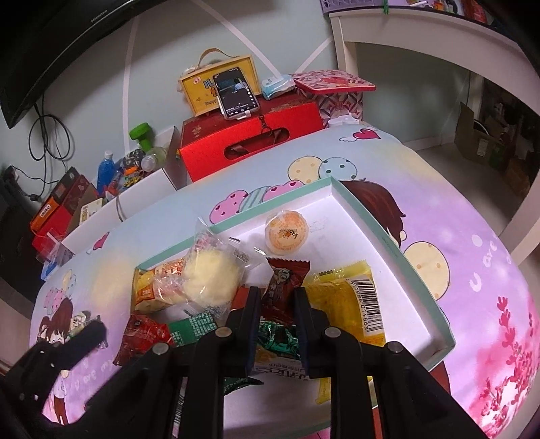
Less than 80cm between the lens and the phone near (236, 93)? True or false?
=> true
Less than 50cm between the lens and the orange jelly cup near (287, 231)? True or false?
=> true
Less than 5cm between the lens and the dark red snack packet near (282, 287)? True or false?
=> false
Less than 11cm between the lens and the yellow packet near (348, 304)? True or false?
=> false
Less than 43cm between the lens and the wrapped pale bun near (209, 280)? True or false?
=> true
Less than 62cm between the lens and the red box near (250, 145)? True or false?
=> true
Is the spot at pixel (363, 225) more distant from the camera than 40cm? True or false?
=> false
